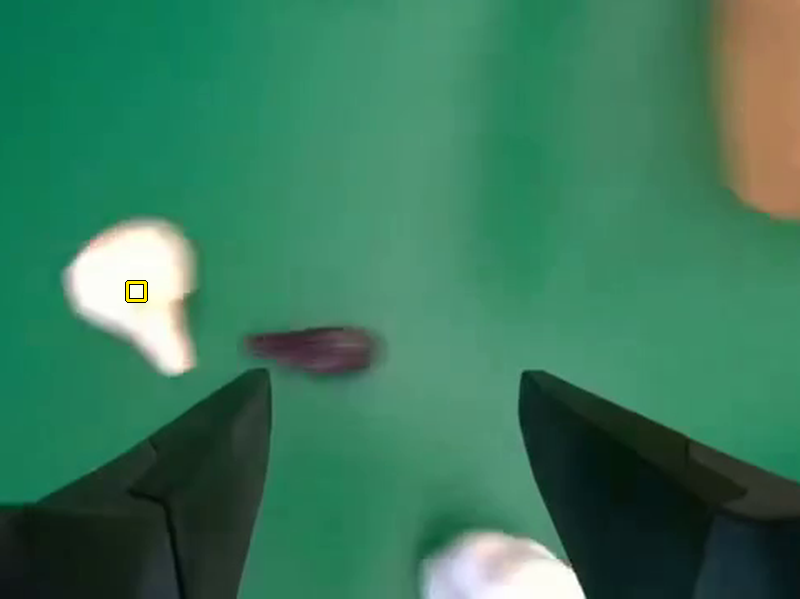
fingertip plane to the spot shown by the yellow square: 10.6 cm
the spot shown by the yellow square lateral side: Left
